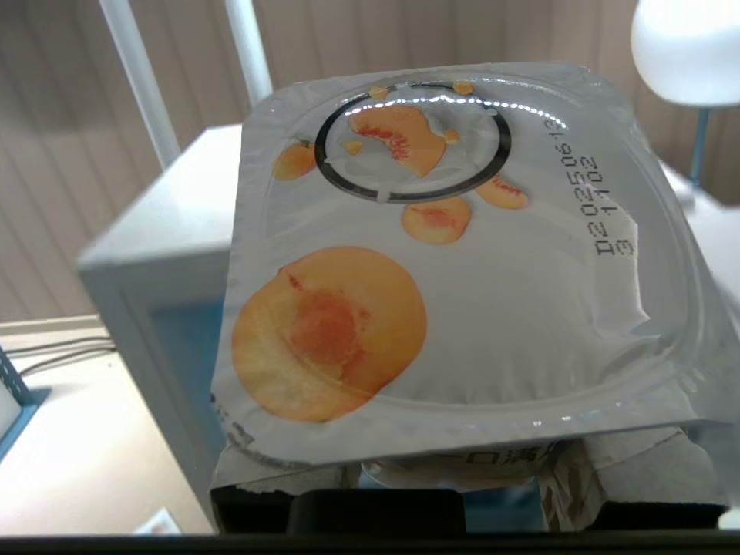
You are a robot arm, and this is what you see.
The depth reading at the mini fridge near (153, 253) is 12.5 inches.
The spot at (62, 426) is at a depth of 34.8 inches.
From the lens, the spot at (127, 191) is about 38.5 inches away.
